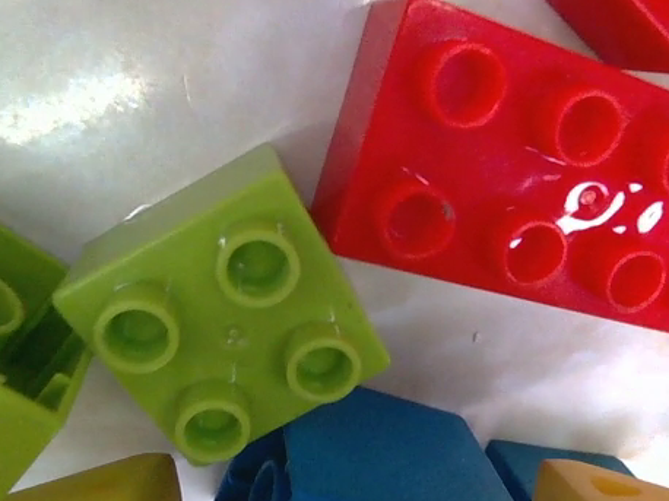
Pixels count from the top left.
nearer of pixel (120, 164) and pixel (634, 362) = pixel (120, 164)
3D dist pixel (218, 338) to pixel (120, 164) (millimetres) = 30
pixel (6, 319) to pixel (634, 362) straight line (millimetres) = 108
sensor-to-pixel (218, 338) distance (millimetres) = 72
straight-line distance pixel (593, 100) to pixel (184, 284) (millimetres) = 53
